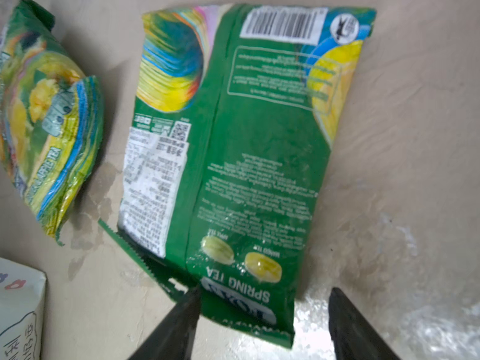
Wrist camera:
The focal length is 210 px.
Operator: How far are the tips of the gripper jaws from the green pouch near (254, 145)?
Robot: approx. 0.067 m
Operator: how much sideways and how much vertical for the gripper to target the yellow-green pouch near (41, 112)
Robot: 0.148 m left, 0.064 m up
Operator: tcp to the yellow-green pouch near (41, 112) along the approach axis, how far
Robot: approx. 0.086 m
